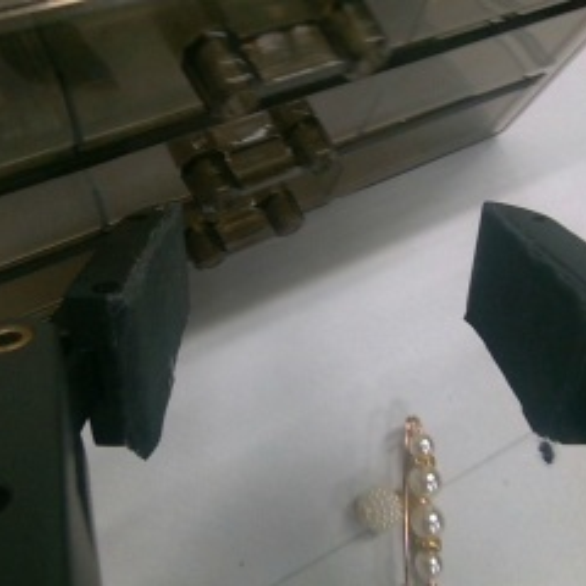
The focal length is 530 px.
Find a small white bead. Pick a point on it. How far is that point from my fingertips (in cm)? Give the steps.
Where the fingertips would meet: pixel (321, 270), depth ≈ 10.8 cm
Small white bead: pixel (379, 504), depth ≈ 14.4 cm
Ahead = object depth - fingertip depth = 14.4 - 10.8 = 3.6 cm
Right of the fingertips ≈ 1.8 cm
Down from the fingertips ≈ 6.2 cm
Straight-line distance = √(ahead² + right² + down²) = √(3.6² + 1.8² + 6.2²) = 7.4 cm
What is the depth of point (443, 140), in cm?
18.0
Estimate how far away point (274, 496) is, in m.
0.146
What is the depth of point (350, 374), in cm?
16.2
